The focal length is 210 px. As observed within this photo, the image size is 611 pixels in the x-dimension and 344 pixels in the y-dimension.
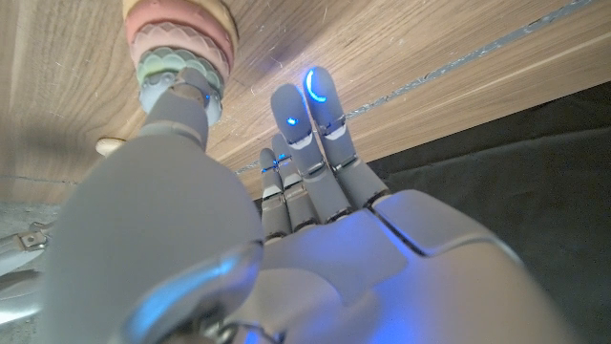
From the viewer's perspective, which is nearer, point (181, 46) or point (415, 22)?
point (181, 46)

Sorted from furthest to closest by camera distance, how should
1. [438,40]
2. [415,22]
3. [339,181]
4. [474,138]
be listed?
1. [474,138]
2. [438,40]
3. [415,22]
4. [339,181]

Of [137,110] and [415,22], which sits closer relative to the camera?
[415,22]

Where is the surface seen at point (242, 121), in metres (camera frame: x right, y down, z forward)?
(-0.098, -0.084, 0.354)

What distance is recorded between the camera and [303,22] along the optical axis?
8.26 inches

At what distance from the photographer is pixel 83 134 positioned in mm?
334

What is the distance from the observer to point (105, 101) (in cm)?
27.6

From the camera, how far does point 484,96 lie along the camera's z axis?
36.6 cm

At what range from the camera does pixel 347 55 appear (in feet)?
0.833

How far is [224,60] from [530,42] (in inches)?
14.50

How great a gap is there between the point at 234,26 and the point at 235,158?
12.29 inches

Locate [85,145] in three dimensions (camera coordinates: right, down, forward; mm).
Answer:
(-369, -49, 365)

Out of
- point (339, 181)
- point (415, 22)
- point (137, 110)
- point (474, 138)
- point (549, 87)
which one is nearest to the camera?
point (339, 181)

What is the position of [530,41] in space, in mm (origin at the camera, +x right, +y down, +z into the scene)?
(286, -155, 267)

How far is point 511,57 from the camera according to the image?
0.288 m

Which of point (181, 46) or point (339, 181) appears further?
point (181, 46)

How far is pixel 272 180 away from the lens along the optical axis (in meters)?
0.141

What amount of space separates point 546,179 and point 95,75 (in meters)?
0.704

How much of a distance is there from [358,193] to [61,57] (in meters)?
0.314

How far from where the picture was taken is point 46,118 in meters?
0.294

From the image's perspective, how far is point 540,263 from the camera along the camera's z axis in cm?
37.3

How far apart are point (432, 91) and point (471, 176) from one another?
0.236m

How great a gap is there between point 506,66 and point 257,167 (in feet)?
1.597
